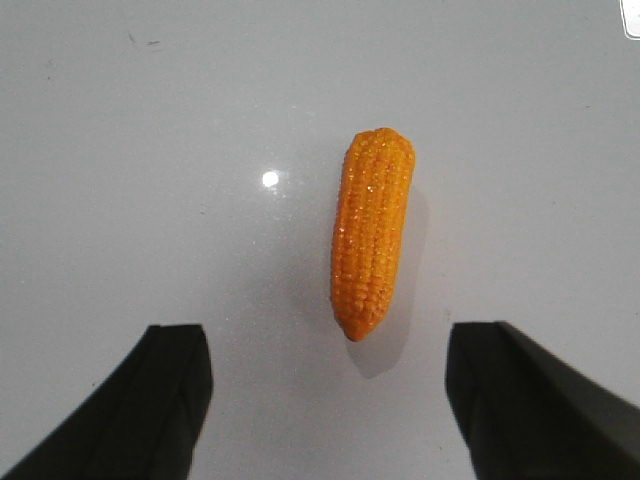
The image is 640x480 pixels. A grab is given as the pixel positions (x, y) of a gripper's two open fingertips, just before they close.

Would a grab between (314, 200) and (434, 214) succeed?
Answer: Yes

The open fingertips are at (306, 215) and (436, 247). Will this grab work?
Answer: Yes

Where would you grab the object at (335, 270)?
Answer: [[320, 229], [419, 245]]

